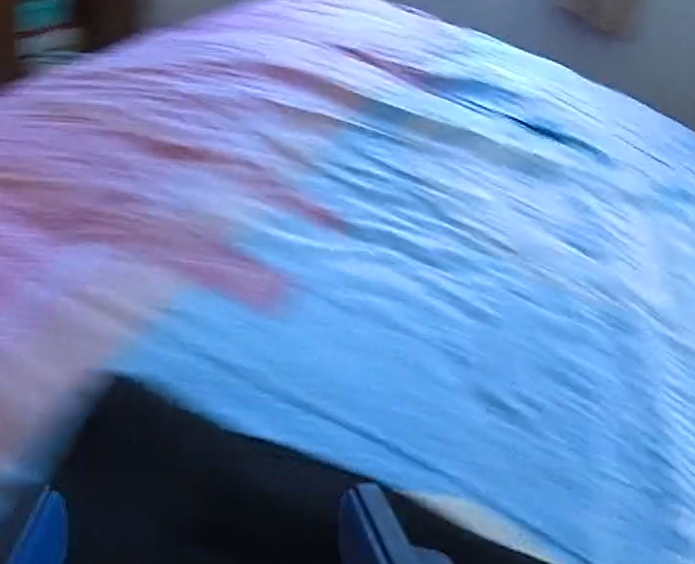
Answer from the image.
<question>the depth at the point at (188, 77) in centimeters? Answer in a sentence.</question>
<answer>The point at (188, 77) sits about 53.1cm away.</answer>
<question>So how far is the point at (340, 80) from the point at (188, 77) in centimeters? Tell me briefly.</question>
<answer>About 18.1cm apart.</answer>
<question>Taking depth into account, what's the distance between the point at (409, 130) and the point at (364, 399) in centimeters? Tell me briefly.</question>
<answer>About 38.7cm apart.</answer>
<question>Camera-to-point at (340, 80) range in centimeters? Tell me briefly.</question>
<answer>Somewhere near 64.2cm.</answer>
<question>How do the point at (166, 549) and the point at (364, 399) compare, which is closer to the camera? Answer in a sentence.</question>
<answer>The nearer one is the point at (166, 549).</answer>
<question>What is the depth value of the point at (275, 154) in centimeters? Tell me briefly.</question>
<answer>Roughly 47.1cm.</answer>
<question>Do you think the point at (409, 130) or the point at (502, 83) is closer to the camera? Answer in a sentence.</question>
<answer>The point at (409, 130) is nearer the lens.</answer>
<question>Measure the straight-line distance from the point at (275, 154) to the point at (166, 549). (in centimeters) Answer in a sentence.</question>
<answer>That's roughly 35.1cm.</answer>
